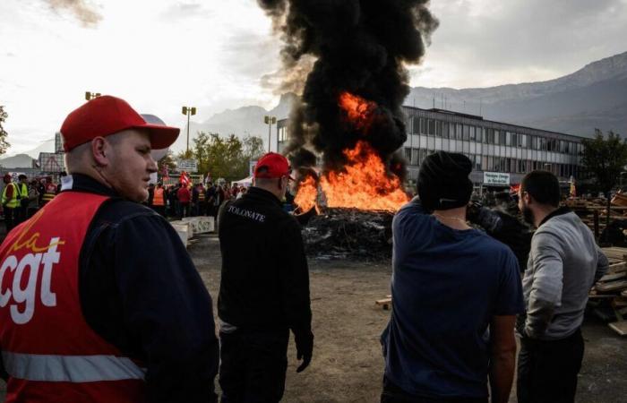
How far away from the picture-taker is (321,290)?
9.02 metres

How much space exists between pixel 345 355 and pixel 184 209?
65.0ft

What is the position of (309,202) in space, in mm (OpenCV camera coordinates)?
(-169, 56, 17734)

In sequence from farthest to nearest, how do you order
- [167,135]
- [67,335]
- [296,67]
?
[296,67], [167,135], [67,335]

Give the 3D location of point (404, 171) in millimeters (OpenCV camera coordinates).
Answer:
(4942, -1631, 23031)

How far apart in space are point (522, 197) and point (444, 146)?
165 feet

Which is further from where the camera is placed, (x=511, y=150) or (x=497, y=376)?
(x=511, y=150)

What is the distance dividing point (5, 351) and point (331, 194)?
17.9m

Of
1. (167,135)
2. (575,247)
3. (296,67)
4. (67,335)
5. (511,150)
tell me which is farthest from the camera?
(511,150)

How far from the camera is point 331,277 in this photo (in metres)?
10.6

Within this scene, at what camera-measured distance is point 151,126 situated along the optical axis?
1.66m

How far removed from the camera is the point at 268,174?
3344 millimetres

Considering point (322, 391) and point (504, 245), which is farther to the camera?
point (322, 391)

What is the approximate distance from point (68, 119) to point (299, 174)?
19237 mm

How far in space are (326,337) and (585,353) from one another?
337cm

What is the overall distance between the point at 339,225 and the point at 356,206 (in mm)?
4049

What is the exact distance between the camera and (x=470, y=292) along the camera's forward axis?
75.9 inches

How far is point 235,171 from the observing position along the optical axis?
191 ft

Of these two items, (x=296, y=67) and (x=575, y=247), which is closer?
(x=575, y=247)

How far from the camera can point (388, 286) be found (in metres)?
9.54

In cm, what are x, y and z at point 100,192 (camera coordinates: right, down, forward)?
(-78, -3, 156)

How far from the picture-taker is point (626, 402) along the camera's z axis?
4199 millimetres

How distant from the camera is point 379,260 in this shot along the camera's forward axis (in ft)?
43.8
